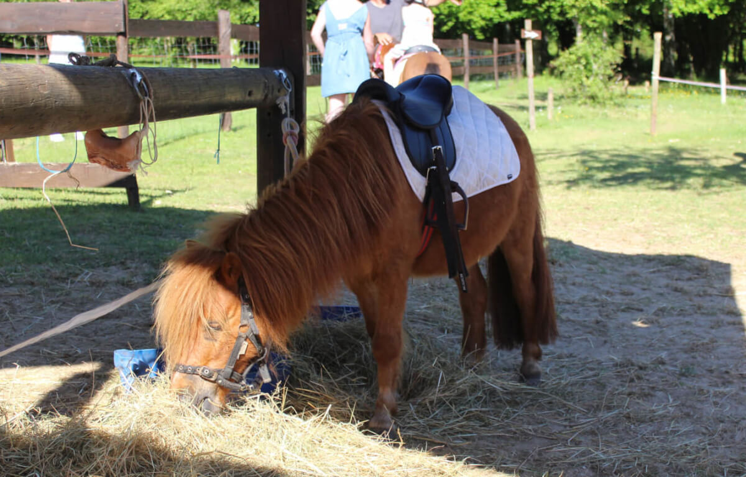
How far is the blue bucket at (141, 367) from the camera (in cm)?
302.9
